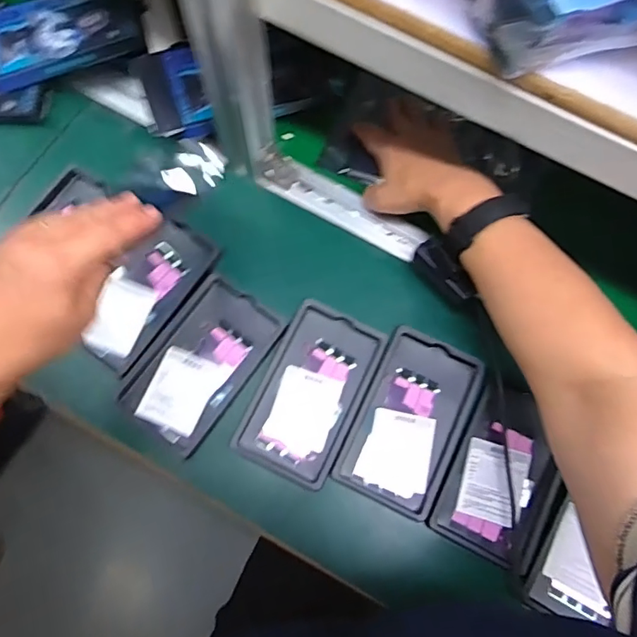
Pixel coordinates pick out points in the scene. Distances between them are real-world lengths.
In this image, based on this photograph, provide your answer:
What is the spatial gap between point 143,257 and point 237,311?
0.11 meters

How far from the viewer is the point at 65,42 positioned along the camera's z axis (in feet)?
1.72

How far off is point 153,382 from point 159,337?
4.4 cm

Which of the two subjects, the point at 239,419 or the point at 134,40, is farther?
the point at 134,40

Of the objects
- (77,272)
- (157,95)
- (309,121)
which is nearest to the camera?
(77,272)

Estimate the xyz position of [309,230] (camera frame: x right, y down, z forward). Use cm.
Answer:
(-0.9, -9.5, 54.4)

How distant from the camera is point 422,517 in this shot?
44.0cm

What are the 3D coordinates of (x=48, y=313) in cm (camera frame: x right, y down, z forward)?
(-16.4, -0.3, 30.5)

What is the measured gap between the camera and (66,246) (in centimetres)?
31.1

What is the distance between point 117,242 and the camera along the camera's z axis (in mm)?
325

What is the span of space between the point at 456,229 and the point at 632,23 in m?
0.19

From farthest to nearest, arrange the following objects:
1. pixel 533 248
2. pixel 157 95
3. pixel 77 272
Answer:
pixel 157 95 → pixel 533 248 → pixel 77 272

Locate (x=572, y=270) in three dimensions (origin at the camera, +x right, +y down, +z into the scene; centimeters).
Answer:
(19.2, -3.7, 37.9)

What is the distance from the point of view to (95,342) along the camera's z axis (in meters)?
0.47

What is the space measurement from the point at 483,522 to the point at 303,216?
1.151ft

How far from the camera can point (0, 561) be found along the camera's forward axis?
1.07 meters

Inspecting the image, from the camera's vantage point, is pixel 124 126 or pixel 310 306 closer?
pixel 310 306

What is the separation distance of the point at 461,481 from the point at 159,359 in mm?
306

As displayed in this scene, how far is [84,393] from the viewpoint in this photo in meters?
0.47

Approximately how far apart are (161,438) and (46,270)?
20.8cm

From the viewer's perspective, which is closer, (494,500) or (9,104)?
(494,500)

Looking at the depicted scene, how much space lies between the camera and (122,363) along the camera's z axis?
475 mm

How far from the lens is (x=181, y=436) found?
0.46 meters
